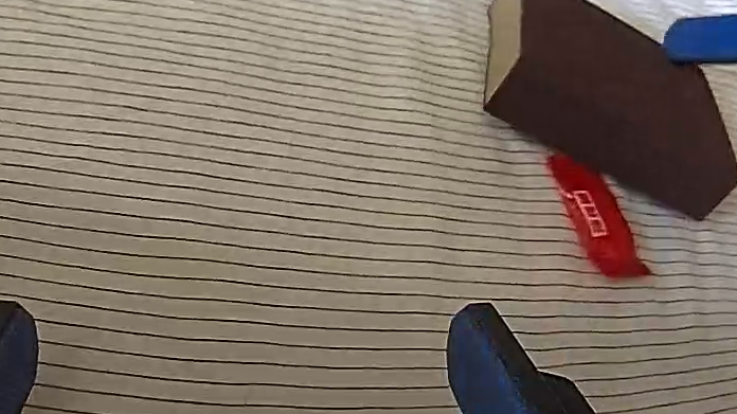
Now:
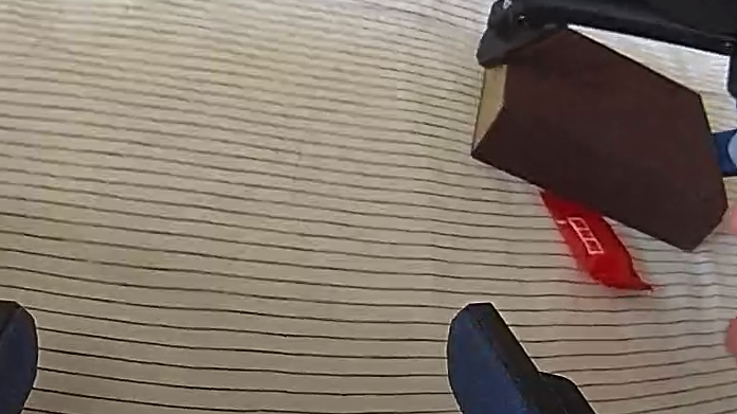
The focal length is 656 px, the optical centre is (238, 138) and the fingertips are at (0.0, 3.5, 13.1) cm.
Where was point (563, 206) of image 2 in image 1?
[569, 174]
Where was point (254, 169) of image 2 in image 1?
[251, 136]
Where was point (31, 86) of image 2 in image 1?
[23, 50]
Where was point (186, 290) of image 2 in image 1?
[180, 259]
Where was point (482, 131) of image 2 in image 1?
[495, 84]
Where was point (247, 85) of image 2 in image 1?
[243, 49]
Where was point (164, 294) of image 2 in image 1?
[158, 264]
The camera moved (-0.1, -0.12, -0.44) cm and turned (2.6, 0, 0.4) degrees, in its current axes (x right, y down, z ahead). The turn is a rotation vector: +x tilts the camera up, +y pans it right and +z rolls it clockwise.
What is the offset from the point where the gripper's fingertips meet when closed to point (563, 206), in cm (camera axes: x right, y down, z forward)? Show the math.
Match in image 1: (569, 174)
Lens distortion: too large to triangulate
Depth ≈ 19.4 cm
Right of the camera ≈ 10.6 cm
Down from the camera ≈ 2.2 cm
From the fingertips = (right, down, depth) − fingertips = (10.6, 2.2, 19.4) − (0.0, 3.5, 13.1) = (10.6, -1.3, 6.3) cm
Between the fingers? no
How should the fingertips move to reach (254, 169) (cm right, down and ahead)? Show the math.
Match in image 1: (251, 136)
Lens distortion: small
Corrected for the turn = (251, 136) rotated by (-2.6, 0, -0.4) degrees = (251, 166)
Parallax in x = 251 − 254 = -3 px, too small to triangulate
Depth ≈ 17.8 cm
Right of the camera = (x − centre x) × depth ÷ focal length = (254 − 238) × 17.8 ÷ 656 = 0.4 cm
Down from the camera = (y − centre y) × depth ÷ focal length = (169 − 138) × 17.8 ÷ 656 = 0.8 cm
From the fingertips = (right, down, depth) − fingertips = (0.4, 0.8, 17.8) − (0.0, 3.5, 13.1) = (0.4, -2.7, 4.7) cm
Between the fingers? no
